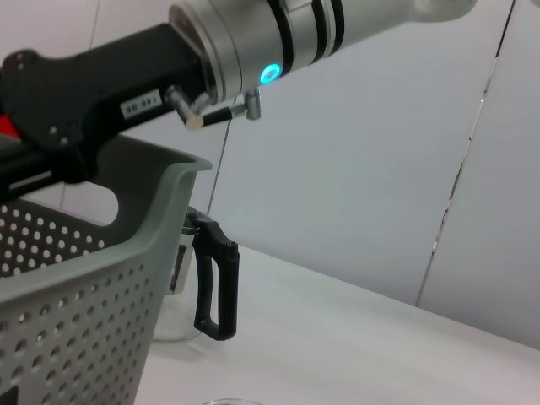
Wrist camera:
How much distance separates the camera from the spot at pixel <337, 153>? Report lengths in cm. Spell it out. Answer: Eighty-three centimetres.
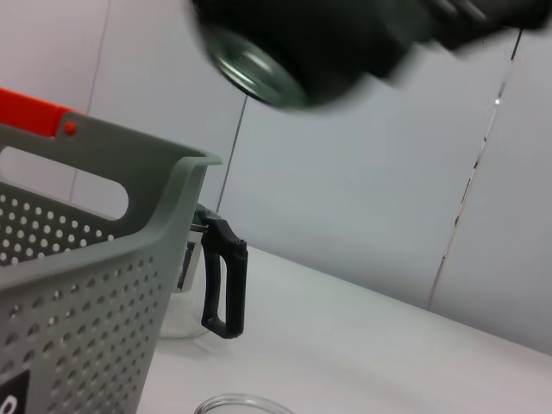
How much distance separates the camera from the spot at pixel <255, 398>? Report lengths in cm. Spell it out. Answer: Forty-three centimetres.
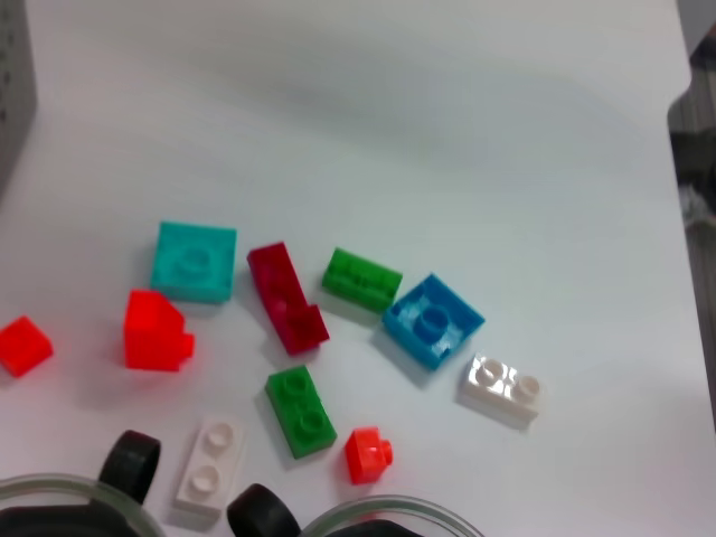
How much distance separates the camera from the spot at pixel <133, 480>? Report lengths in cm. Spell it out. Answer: Twenty centimetres.
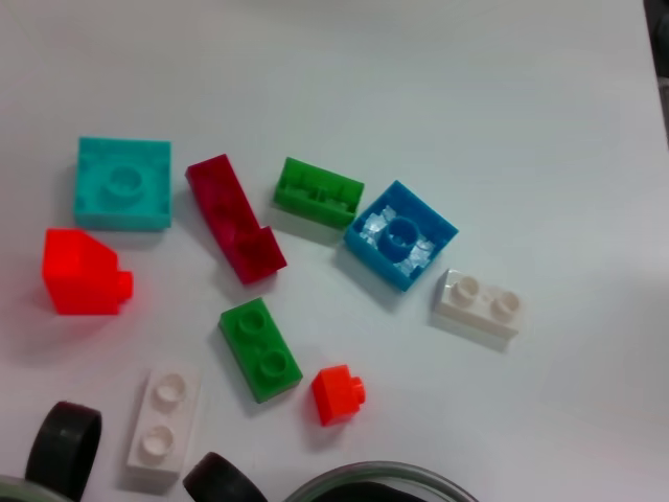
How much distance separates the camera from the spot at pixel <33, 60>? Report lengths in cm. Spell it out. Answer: Twenty-five centimetres.
